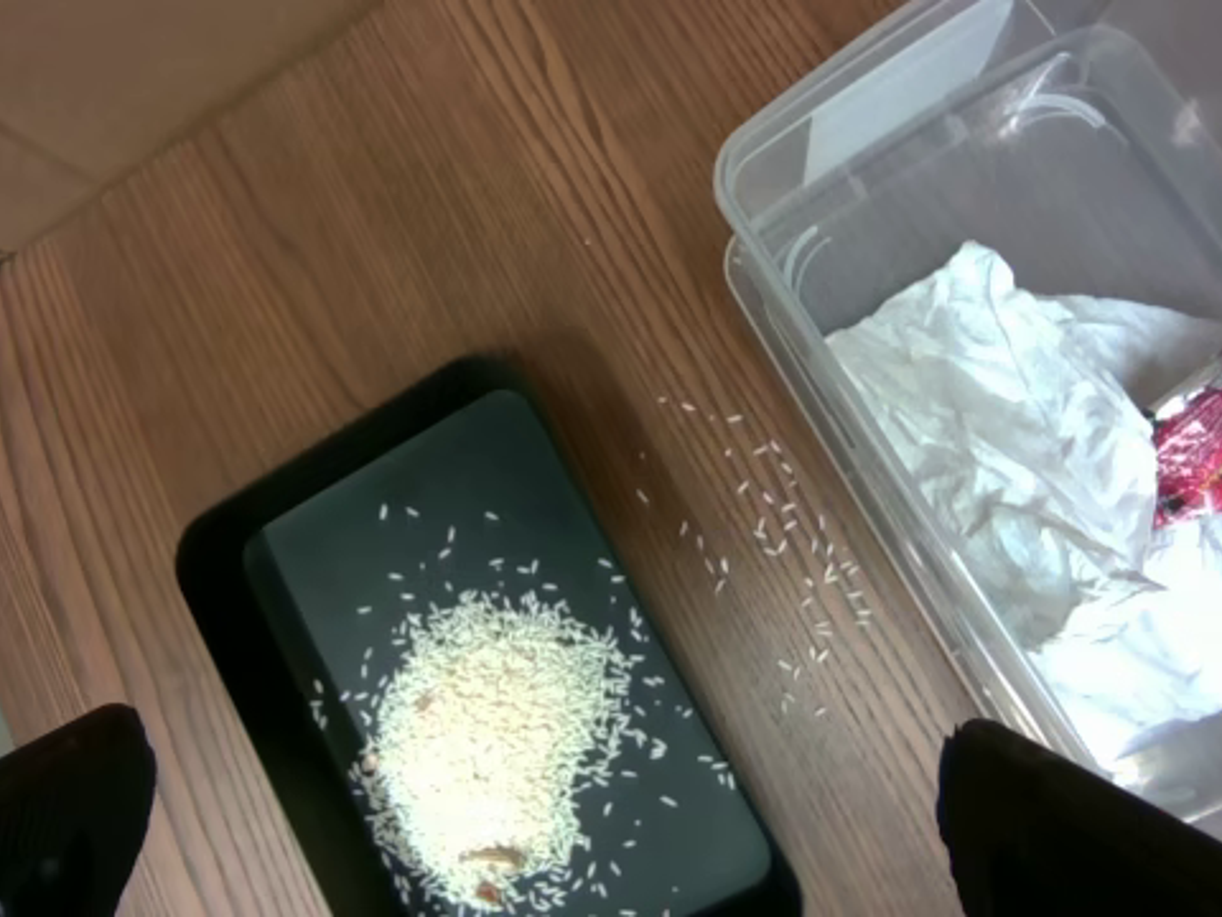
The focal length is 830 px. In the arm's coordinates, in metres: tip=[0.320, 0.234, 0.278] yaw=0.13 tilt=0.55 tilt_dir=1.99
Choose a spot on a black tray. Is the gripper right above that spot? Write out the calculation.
Black tray: pixel (288, 551)
Going straight down, the gripper lands at: (656, 580)
Error right in the image ≈ -0.181 m
Error up in the image ≈ 0.011 m
Image right, in the arm's axes = (cos(yaw), sin(yaw)) = (cos(0.13), sin(0.13)) = (0.992, 0.130)
Image up, in the arm's axes = (-sin(yaw), cos(yaw)) = (-0.130, 0.992)
Move = error right × image right + error up × image up = -0.181 × (0.992, 0.130) + 0.011 × (-0.130, 0.992) = (-0.181, -0.013) m
Goal = tip + move = (0.320, 0.234) + (-0.181, -0.013) = (0.139, 0.221) m
Length of the move = √((-0.181)² + (-0.013)²) = 0.181 m
Lined up (within 0.02 m)? 0.181 ≥ 0.02, so no
